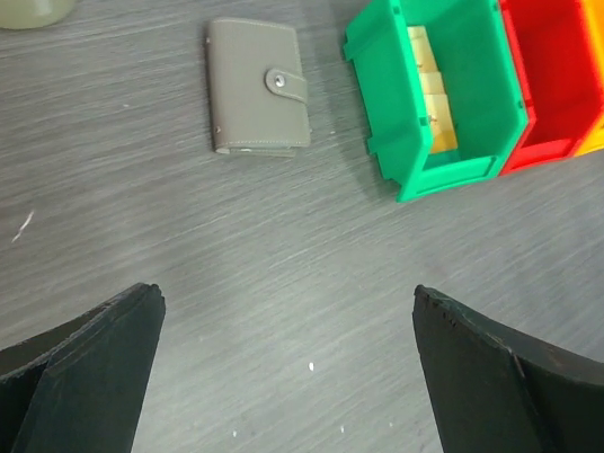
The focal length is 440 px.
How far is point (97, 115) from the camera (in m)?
0.322
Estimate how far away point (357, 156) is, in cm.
40.6
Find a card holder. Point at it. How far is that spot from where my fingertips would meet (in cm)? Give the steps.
Where the fingertips would meet: at (286, 295), depth ~ 14.9 cm
Card holder: at (258, 87), depth ~ 36.1 cm
Ahead = object depth - fingertip depth = 36.1 - 14.9 = 21.2 cm
Right of the fingertips ~ -2.7 cm
Down from the fingertips ~ -14.4 cm
Straight-line distance = sqrt(ahead**2 + right**2 + down**2) = sqrt(21.2**2 + (-2.7)**2 + (-14.4)**2) = 25.8 cm
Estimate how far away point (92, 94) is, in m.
0.322
